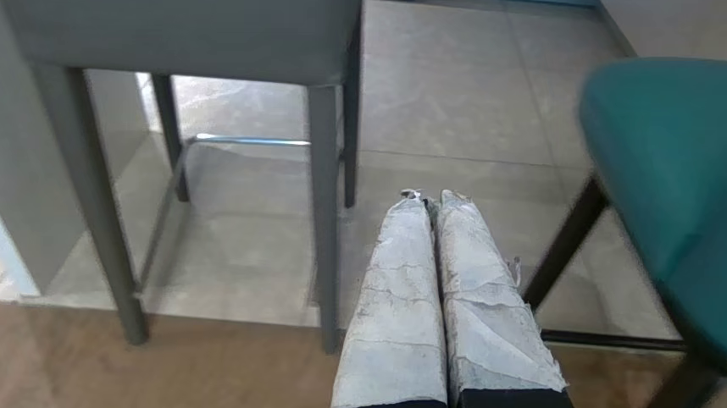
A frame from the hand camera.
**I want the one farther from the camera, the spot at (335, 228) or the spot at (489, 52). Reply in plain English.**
Farther: the spot at (489, 52)

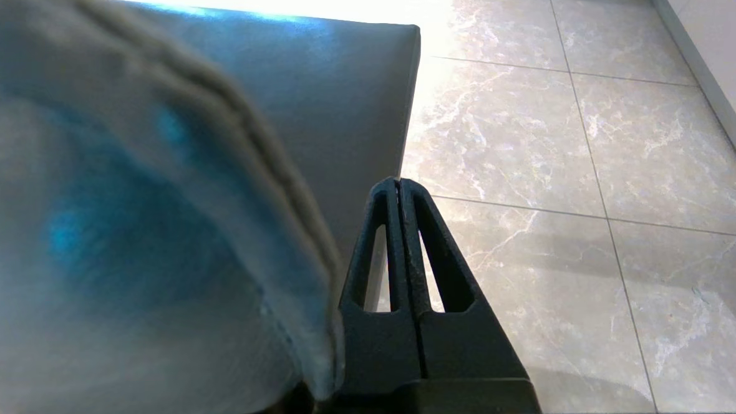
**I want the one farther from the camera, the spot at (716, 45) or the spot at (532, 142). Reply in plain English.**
Farther: the spot at (716, 45)

